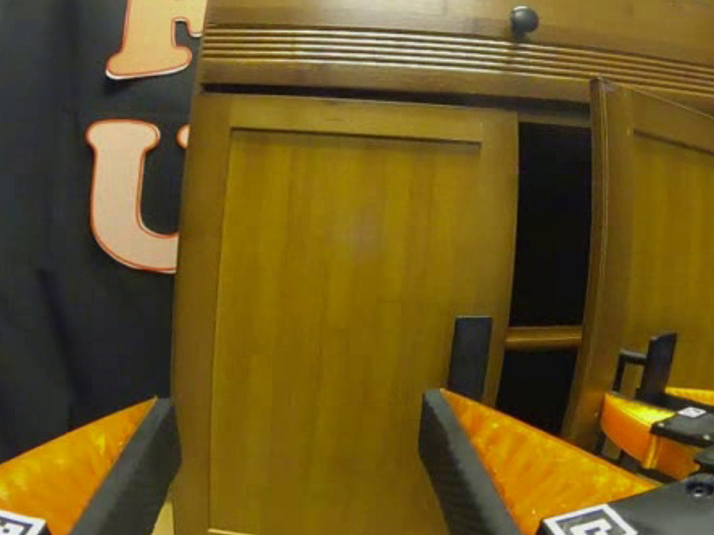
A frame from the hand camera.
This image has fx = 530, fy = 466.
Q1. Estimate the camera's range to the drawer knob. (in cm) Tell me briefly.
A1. Approximately 38 centimetres.

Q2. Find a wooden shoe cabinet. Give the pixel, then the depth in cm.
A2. (460, 41), 40 centimetres

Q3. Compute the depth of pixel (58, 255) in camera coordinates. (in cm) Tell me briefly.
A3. It's about 94 centimetres away.

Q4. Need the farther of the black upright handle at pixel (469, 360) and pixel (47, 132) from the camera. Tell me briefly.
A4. Pixel (47, 132) is farther.

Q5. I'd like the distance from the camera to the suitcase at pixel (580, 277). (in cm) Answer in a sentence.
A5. This image doesn't seem to have a suitcase in it.

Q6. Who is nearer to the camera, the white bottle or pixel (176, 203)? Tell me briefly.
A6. I can't see the white bottle here.

